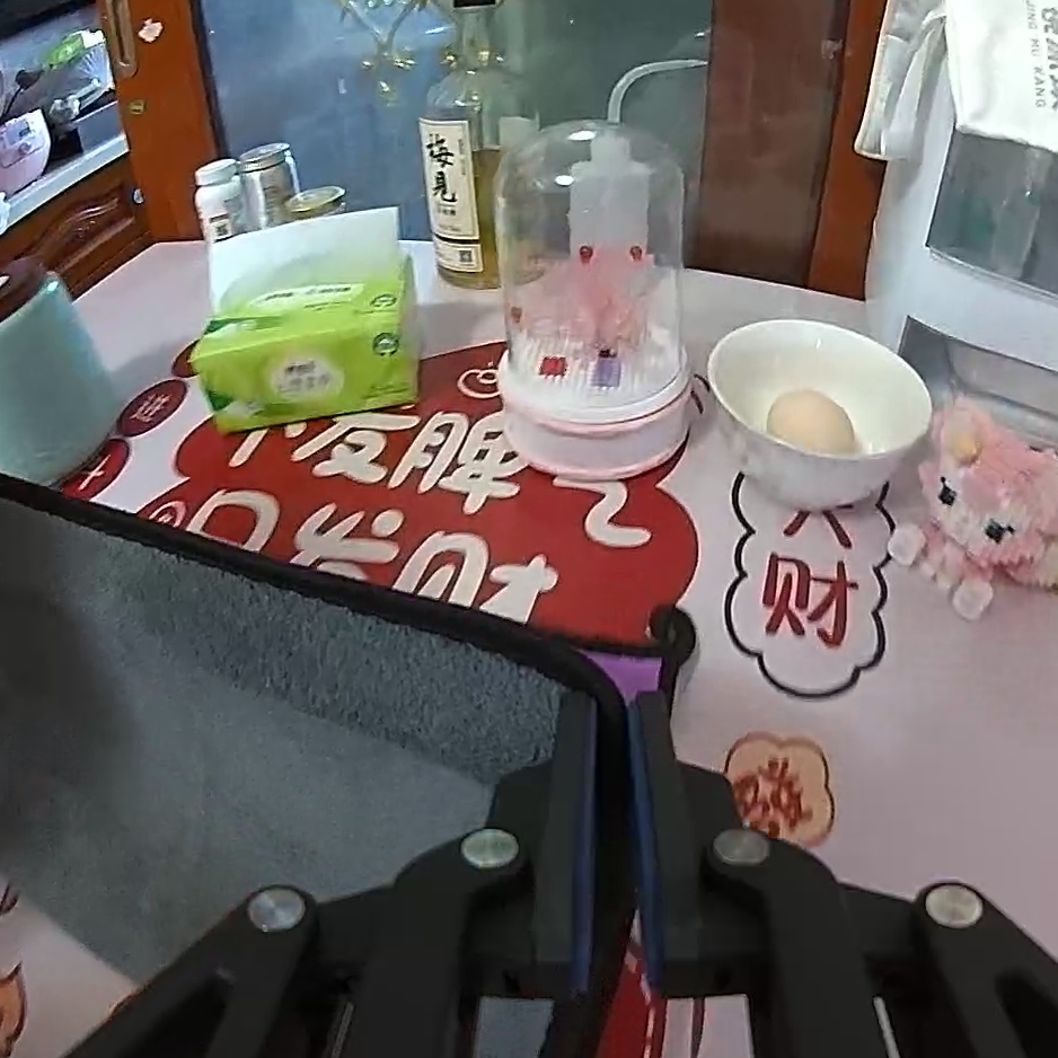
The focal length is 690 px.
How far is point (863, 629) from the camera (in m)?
0.299
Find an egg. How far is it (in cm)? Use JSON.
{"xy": [816, 416], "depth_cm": 32.1}
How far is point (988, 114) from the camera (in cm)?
23.3
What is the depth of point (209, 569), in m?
0.169
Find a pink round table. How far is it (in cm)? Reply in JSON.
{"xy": [1002, 828], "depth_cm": 23.0}
